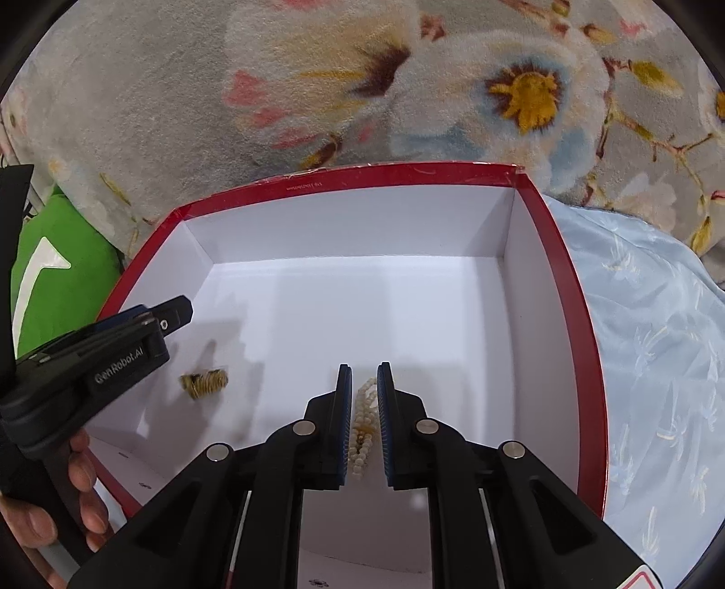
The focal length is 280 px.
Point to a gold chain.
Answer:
[203, 383]

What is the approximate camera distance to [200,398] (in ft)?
0.65

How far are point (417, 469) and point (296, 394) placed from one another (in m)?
0.14

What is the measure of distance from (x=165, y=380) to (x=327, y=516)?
197mm

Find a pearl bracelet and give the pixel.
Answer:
[362,430]

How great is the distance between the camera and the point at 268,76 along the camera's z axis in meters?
0.16

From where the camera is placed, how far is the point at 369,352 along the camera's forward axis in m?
0.20

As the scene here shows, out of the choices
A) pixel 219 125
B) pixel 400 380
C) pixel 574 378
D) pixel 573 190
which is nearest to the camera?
pixel 574 378

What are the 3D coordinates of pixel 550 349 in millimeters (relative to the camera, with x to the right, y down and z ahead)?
(93, 22, 118)

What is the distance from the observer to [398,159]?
0.24m

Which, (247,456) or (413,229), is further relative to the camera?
(413,229)

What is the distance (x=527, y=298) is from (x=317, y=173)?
171mm

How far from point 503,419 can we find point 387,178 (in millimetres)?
180

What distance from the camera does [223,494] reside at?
52mm

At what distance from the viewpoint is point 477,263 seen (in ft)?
0.73

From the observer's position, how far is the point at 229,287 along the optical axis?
27.4cm

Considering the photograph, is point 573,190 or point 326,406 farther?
point 573,190

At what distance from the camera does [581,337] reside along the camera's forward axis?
8.8 cm

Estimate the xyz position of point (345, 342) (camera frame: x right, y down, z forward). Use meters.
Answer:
(-0.014, 0.028, 0.206)
